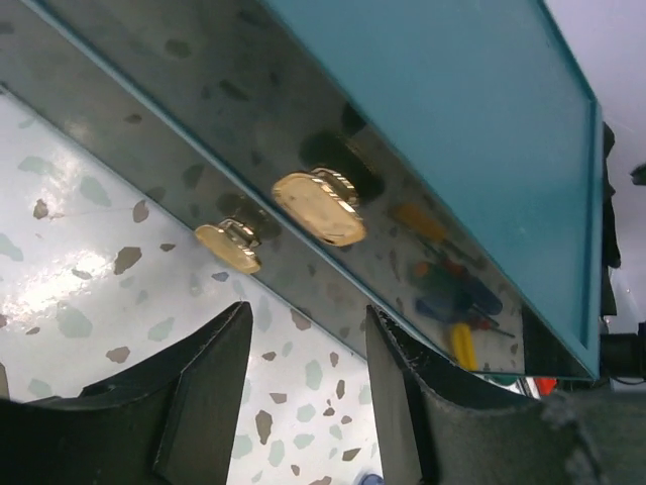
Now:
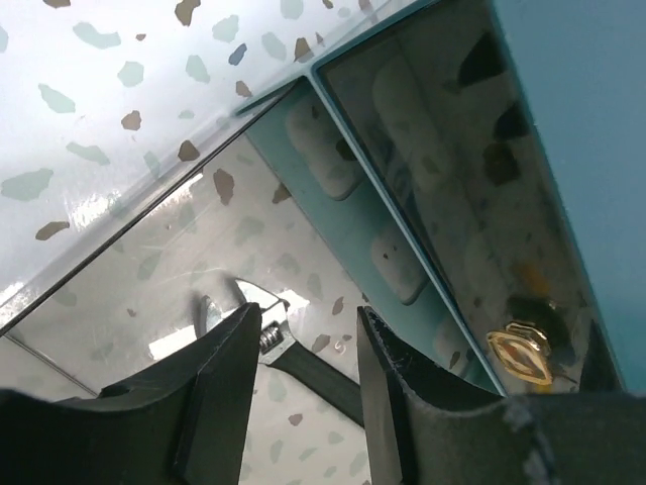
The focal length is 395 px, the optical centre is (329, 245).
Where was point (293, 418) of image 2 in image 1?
[114, 355]
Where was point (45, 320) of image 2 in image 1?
out of view
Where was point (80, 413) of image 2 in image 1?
on the gripper
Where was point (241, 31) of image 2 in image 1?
out of view
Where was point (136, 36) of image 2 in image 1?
out of view
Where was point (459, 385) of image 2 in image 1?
on the gripper
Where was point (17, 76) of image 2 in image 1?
out of view
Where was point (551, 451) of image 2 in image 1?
on the gripper
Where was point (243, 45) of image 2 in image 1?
out of view
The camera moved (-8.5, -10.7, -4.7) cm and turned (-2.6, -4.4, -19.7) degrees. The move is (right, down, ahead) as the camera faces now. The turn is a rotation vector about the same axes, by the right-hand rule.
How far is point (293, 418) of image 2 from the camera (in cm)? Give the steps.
In image 1: (114, 355)
Lens distortion: small
Corrected for the turn = (114, 355) rotated by (2.6, 4.4, 19.7) degrees = (133, 262)
Shift in x = 133 − 293 = -160 px
Pixels from centre = 133 − 329 = -196 px
Depth = (focal length × move right − pixels from centre × move ahead) ÷ shift = (395 × (-8.5) − (-196) × (-4.7)) ÷ (-160) = (-3357.5 − 921.2) ÷ (-160) = -4278.7 ÷ (-160) = 26.7 cm
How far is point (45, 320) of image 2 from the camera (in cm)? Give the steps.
In image 1: out of view, so can't triangulate
Depth ≈ 18.0 cm
